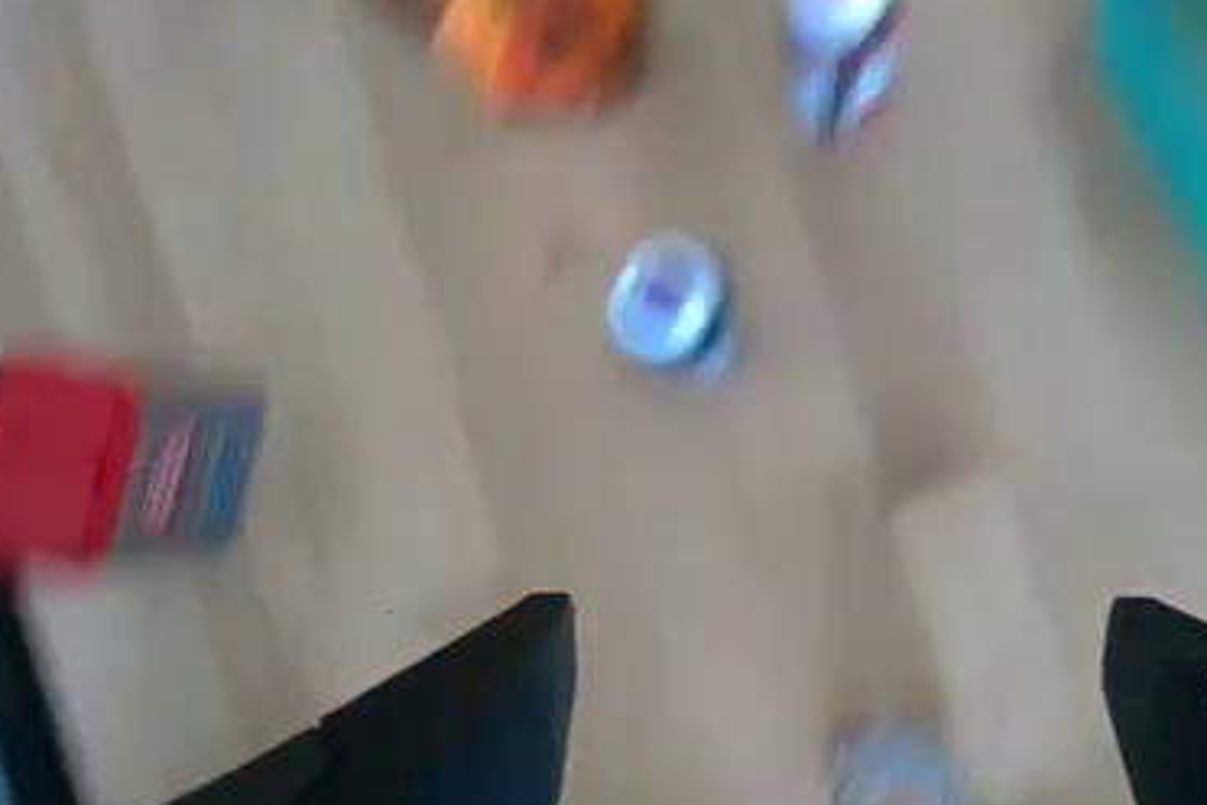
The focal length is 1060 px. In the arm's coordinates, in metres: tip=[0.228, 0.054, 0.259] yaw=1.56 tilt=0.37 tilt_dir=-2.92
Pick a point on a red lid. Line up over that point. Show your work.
Red lid: at (47, 482)
Where the gripper would land: (848, 512)
Offset right in the picture ~ -0.241 m
Offset up in the picture ~ 0.012 m
Picture right, in the arm's axes = (cos(yaw), sin(yaw)) = (cos(1.56), sin(1.56)) = (0.011, 1.000)
Picture up, in the arm's axes = (-sin(yaw), cos(yaw)) = (-1.000, 0.011)
Move = offset right * picture right + offset up * picture up = -0.241 * (0.011, 1.000) + 0.012 * (-1.000, 0.011) = (-0.015, -0.241) m
Target = tip + move = (0.228, 0.054) + (-0.015, -0.241) = (0.213, -0.187) m
Distance to move = sqrt((-0.015)**2 + (-0.241)**2) = 0.241 m
Lined up before moving (within 0.02 m)? 0.241 >= 0.02, so no
